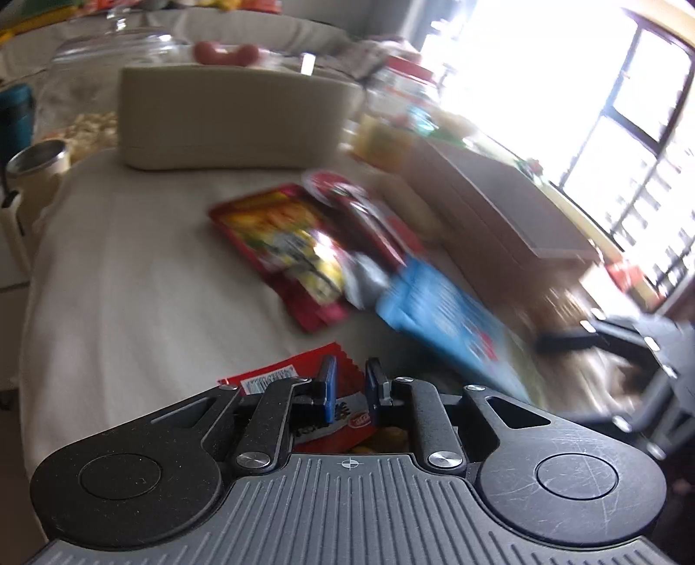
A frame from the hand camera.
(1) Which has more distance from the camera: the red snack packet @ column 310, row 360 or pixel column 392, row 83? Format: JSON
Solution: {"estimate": "pixel column 392, row 83"}
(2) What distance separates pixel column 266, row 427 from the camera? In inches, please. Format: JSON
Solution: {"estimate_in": 2.8}
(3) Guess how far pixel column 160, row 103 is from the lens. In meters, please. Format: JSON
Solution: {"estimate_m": 0.216}
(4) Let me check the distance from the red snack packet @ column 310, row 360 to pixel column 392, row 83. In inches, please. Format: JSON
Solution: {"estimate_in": 13.6}
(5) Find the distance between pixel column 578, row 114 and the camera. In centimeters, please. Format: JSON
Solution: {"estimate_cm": 213.8}
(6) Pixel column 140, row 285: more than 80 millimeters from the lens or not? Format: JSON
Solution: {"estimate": true}
